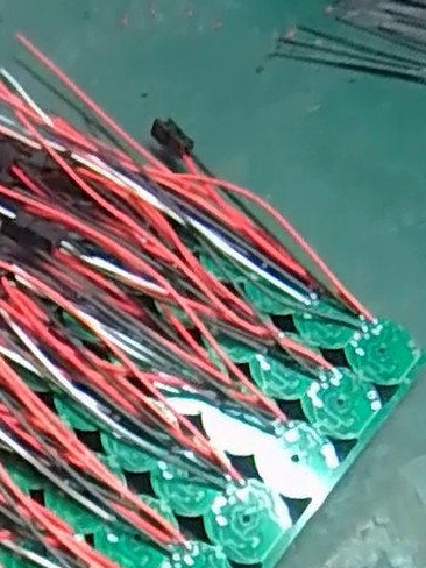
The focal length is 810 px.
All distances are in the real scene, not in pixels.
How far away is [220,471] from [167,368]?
3.3cm

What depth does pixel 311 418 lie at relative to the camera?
9.00 inches

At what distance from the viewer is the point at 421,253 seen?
27.3 centimetres

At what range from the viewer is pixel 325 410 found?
9.03 inches

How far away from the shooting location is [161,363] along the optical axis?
231 mm

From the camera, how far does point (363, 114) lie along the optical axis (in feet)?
1.016

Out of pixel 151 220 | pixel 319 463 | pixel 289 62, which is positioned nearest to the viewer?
pixel 319 463

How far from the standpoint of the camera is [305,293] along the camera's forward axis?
25.0cm

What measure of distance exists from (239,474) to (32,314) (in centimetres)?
7.3

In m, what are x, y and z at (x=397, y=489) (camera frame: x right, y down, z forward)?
(0.049, 0.055, 0.225)

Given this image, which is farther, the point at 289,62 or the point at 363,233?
the point at 289,62

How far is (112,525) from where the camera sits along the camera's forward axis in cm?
20.8

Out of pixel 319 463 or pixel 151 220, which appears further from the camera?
pixel 151 220

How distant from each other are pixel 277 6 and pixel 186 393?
0.188 metres

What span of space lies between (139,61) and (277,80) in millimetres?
56

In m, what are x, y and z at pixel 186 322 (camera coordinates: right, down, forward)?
(-0.008, 0.011, 0.241)

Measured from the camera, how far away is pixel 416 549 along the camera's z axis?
0.712 ft

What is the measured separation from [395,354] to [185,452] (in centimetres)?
6.8

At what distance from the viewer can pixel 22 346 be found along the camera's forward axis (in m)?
0.228

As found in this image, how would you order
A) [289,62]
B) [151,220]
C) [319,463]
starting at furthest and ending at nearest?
1. [289,62]
2. [151,220]
3. [319,463]

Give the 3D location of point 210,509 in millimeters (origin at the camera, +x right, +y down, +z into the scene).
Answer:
(-1, 58, 213)

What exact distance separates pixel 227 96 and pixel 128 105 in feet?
0.126
